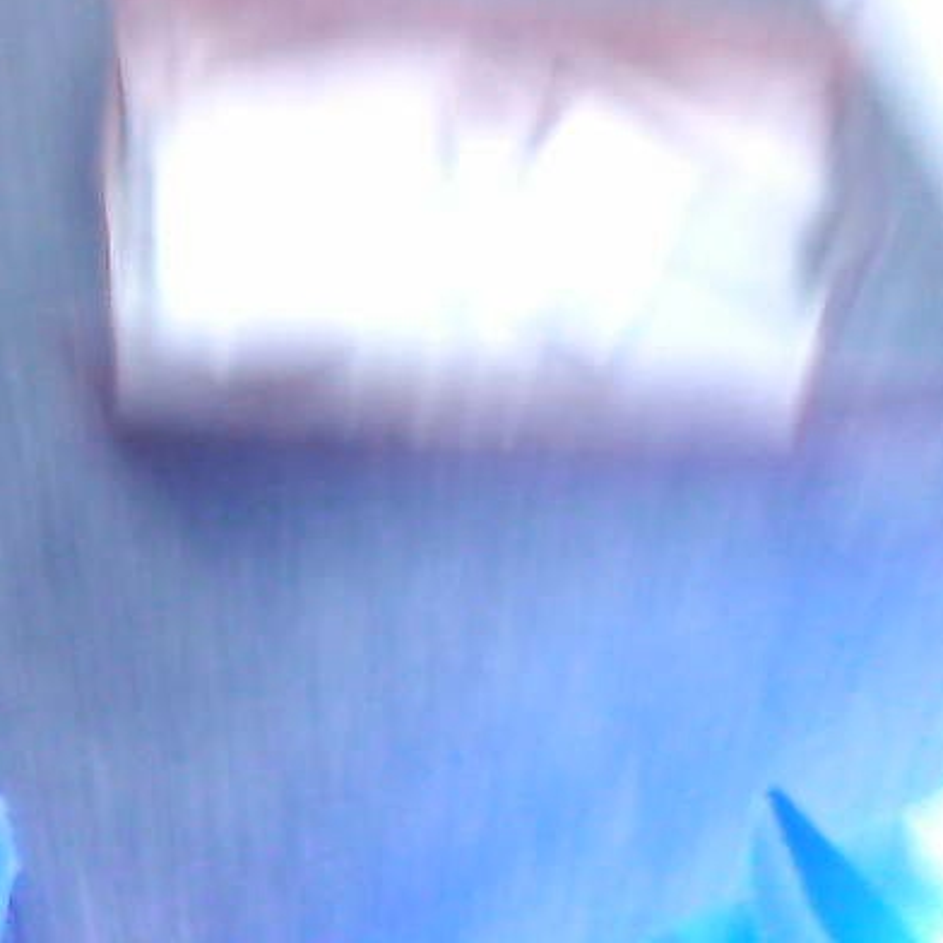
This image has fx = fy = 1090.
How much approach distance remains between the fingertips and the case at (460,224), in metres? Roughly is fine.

0.17 metres

